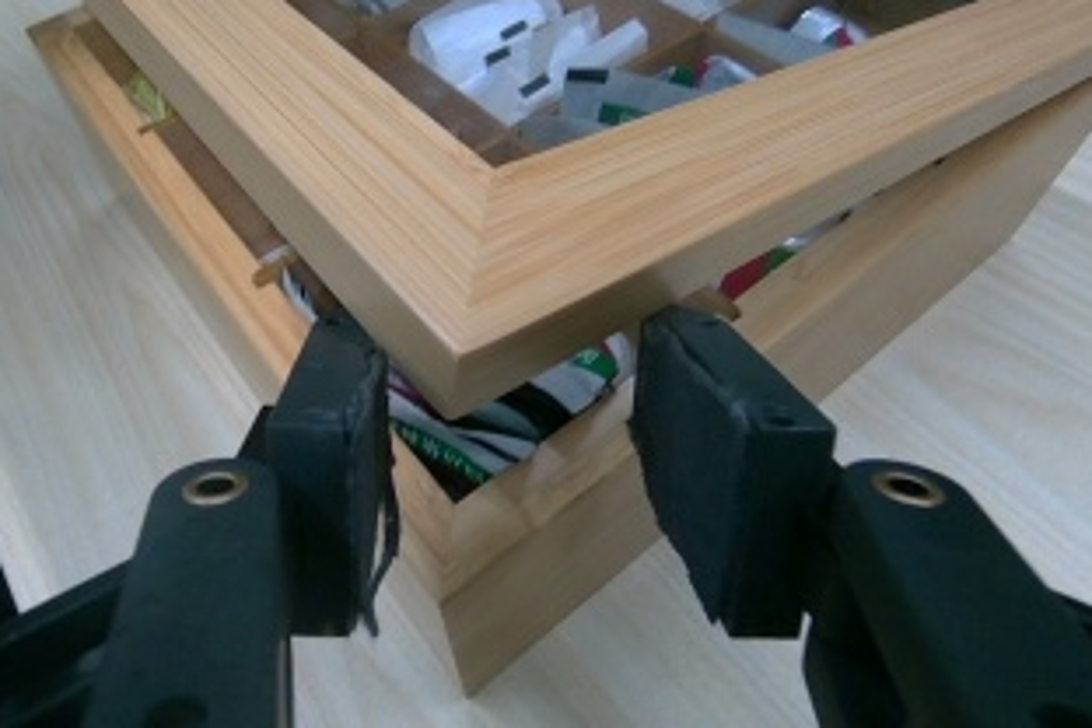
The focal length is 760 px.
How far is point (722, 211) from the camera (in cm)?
9.5
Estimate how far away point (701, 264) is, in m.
0.10
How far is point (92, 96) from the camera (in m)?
0.22
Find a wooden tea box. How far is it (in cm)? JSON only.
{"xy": [495, 246], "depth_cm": 8.6}
